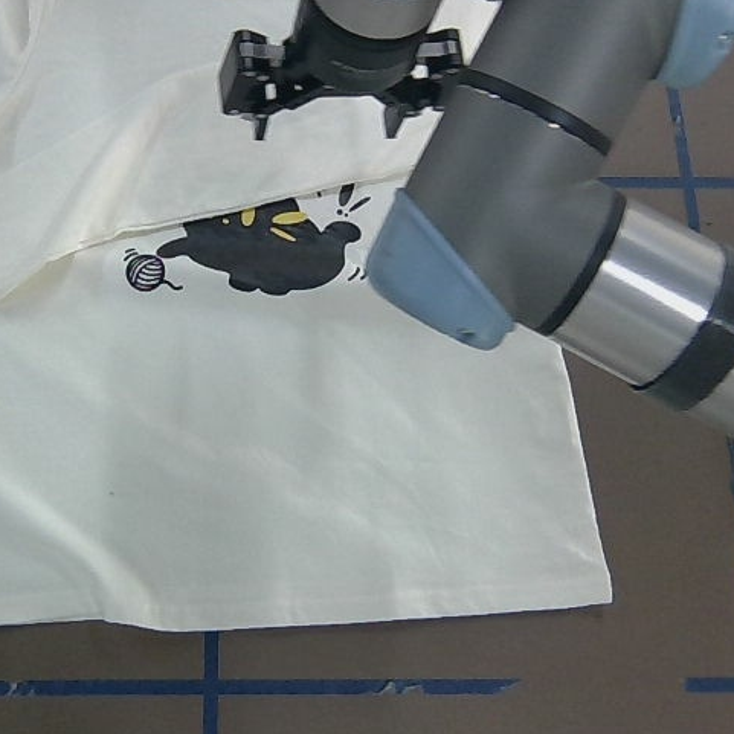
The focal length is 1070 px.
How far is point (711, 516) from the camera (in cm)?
80.0
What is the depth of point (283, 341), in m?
0.852
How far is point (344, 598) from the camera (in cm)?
77.3
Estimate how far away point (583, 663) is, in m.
0.765
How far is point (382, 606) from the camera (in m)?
0.769
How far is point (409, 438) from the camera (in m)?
0.819
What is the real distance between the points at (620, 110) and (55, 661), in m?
0.537
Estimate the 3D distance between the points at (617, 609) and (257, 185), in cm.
43.1
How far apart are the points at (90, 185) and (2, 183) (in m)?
0.079
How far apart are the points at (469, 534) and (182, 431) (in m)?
0.229
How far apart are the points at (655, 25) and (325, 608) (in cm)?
47.4
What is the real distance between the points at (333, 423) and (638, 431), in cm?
23.6
